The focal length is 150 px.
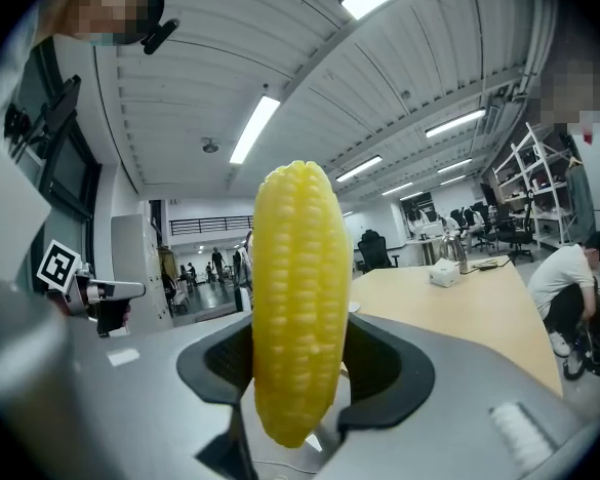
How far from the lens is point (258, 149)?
238.2 cm

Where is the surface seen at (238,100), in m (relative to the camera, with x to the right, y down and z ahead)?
(-0.727, -1.611, 1.344)

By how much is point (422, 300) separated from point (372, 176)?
15.152 feet

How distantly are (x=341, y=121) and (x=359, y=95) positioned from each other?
52.8cm

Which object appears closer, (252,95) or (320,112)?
(252,95)

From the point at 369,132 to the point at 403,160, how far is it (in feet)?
6.614

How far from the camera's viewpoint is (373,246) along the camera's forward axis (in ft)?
8.597

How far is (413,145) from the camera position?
9.207 ft

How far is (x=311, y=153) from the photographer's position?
282.2 centimetres

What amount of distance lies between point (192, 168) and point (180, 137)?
2.664ft

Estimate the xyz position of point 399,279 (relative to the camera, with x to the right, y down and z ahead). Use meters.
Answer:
(0.629, 0.255, 0.865)

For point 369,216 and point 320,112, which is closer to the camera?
point 320,112

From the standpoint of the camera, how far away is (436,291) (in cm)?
52.9

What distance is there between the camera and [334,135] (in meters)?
2.383

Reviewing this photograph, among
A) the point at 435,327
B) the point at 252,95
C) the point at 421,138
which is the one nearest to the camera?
the point at 435,327

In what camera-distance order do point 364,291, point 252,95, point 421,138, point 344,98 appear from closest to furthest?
1. point 364,291
2. point 252,95
3. point 344,98
4. point 421,138

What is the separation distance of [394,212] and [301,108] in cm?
461.5

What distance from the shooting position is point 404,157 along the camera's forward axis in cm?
339.8

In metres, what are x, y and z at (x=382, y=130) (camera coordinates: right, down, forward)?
(1.507, -2.015, 2.272)

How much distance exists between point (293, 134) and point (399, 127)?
185.4 cm

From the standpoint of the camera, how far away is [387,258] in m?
2.491

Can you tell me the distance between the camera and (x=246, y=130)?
148.9 cm

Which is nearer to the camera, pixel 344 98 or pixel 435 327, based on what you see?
pixel 435 327
